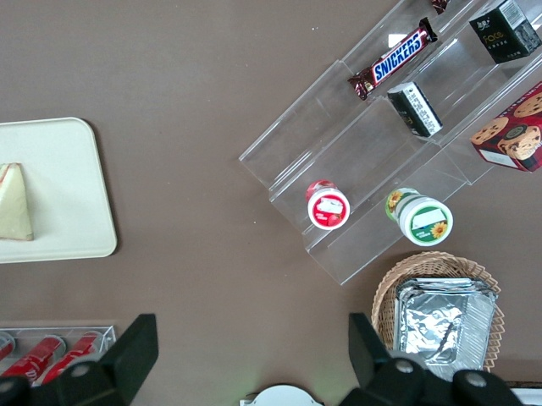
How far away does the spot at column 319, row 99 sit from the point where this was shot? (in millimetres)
Approx. 548 millimetres
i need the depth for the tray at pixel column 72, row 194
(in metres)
Approx. 0.604 metres
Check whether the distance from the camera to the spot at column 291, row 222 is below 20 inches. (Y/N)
N
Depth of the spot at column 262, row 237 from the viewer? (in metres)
Approx. 0.615 metres
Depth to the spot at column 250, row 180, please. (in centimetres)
Approx. 58.9 centimetres
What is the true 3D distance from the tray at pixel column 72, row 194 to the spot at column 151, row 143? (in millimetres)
Approx. 177 millimetres
